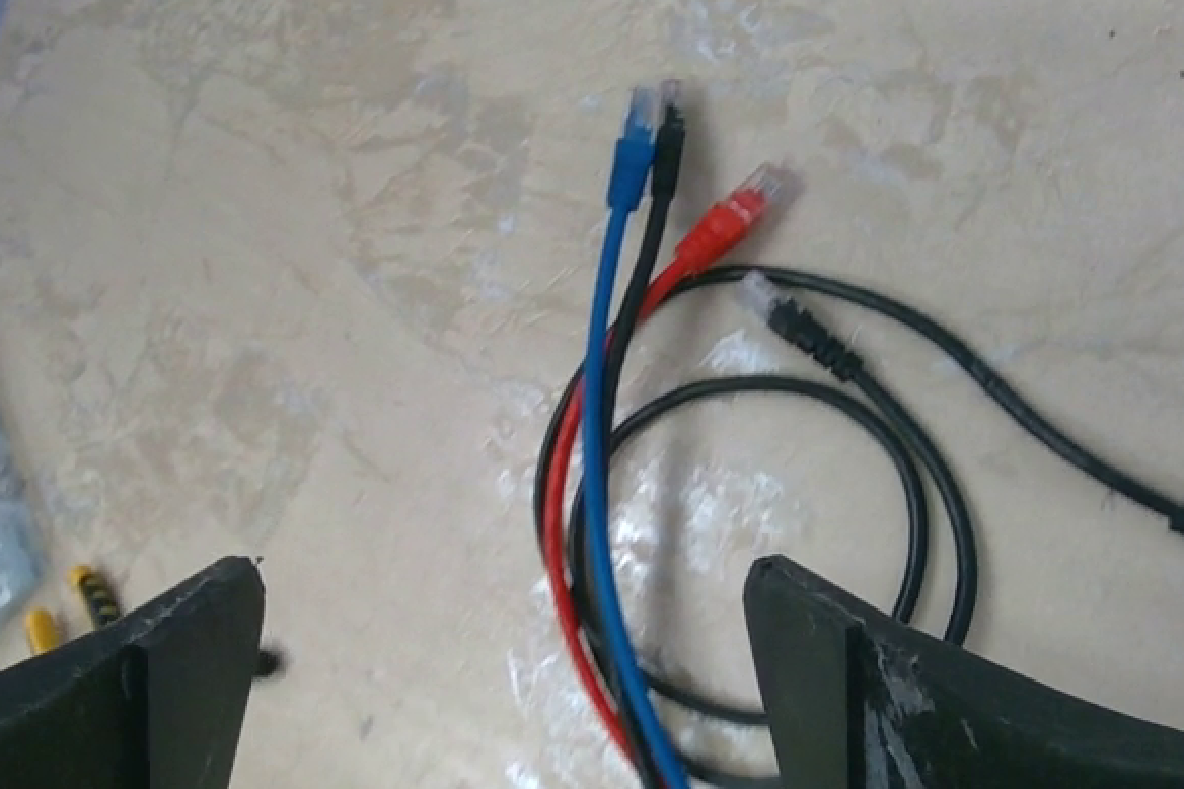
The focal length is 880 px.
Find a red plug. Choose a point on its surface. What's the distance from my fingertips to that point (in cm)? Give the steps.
Where the fingertips would meet: pixel (501, 636), depth ≈ 14.8 cm
Red plug: pixel (720, 230), depth ≈ 28.6 cm
Forward = object depth - fingertip depth = 28.6 - 14.8 = 13.8 cm
Right of the fingertips ≈ 7.0 cm
Down from the fingertips ≈ -10.8 cm
Distance = sqrt(forward^2 + right^2 + down^2) = sqrt(13.8^2 + 7.0^2 + (-10.8)^2) = 18.9 cm
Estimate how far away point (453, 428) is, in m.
0.351
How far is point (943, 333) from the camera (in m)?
0.258
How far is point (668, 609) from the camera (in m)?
0.299
